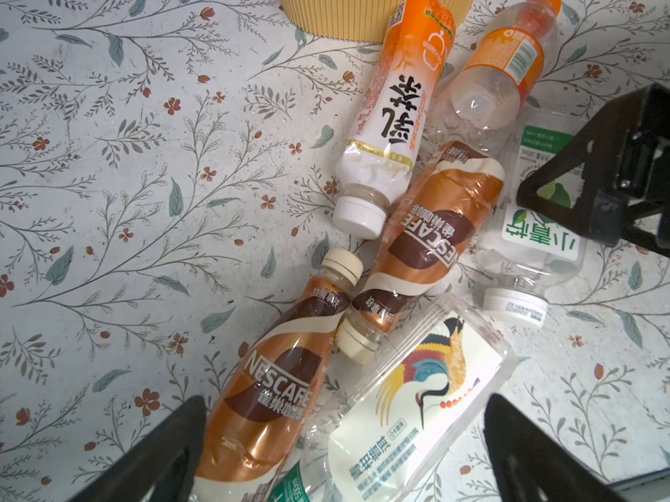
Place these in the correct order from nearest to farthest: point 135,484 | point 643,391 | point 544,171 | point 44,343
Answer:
point 135,484 < point 544,171 < point 643,391 < point 44,343

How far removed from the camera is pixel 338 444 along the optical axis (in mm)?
172

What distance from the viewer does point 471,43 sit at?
28.0cm

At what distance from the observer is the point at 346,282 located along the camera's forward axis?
21.2cm

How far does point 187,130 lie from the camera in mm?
275

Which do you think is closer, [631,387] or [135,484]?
[135,484]

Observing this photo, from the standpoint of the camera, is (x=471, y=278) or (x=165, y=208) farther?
(x=165, y=208)

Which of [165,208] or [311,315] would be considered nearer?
[311,315]

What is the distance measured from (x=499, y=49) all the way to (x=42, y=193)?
1.344 ft

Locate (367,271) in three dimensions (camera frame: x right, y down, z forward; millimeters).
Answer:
(29, 17, 242)

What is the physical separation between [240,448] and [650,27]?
502 mm

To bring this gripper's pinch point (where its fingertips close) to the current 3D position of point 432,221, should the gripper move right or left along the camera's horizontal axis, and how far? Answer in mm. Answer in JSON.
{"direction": "right", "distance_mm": 63}

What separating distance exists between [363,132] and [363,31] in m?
0.13

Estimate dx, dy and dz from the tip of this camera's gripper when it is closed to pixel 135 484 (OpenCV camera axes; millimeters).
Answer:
(-50, 1, -26)

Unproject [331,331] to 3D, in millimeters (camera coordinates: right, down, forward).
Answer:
(-2, 53, 200)

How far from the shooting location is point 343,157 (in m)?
0.21

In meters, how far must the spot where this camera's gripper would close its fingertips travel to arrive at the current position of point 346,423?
0.09

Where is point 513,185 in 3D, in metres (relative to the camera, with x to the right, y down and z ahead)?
(0.135, -0.046, 0.208)

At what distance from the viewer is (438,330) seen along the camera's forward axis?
0.17 meters

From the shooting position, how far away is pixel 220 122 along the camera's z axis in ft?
0.90

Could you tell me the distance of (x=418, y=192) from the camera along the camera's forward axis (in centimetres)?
19.9

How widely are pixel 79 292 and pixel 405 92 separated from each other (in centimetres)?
31.1

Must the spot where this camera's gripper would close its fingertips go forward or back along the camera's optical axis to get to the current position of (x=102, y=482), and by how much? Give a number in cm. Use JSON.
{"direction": "back", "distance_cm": 2.9}

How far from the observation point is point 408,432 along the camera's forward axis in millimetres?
159

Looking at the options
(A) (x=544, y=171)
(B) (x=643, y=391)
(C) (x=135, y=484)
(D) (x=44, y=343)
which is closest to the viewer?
(C) (x=135, y=484)

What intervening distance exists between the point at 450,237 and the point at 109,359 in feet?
0.93

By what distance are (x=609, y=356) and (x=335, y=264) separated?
231mm
